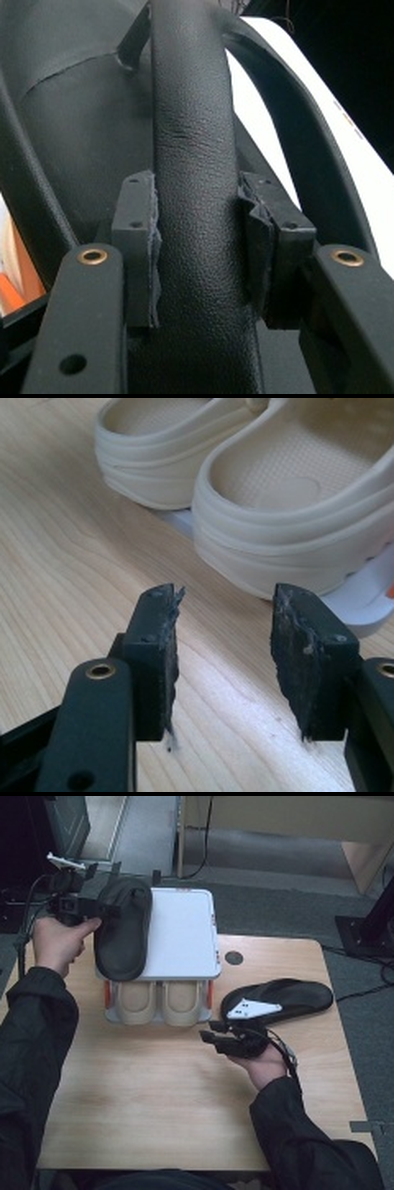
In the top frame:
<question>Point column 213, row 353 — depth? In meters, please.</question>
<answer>Estimated at 0.09 meters.</answer>
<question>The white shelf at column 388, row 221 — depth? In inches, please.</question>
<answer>Around 9 inches.</answer>
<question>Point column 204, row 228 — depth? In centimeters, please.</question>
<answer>About 10 centimeters from the camera.</answer>
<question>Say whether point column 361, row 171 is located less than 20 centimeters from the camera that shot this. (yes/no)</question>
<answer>no</answer>
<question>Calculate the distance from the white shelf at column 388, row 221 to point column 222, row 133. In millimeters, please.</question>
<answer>Just about 176 millimeters.</answer>
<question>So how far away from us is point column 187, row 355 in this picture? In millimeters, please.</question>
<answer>Roughly 85 millimeters.</answer>
